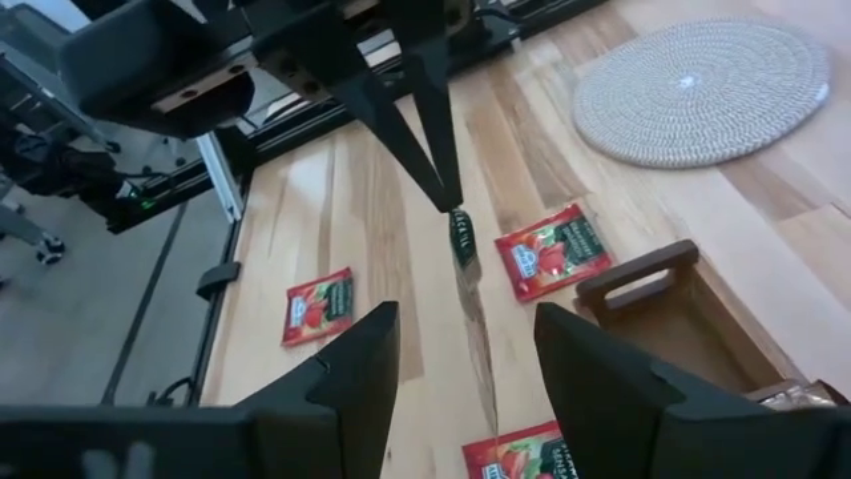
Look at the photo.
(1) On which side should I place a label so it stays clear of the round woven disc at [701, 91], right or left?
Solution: left
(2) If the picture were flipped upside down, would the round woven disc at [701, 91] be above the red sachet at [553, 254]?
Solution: no
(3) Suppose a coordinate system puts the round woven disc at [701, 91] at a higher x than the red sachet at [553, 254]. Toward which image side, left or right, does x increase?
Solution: right
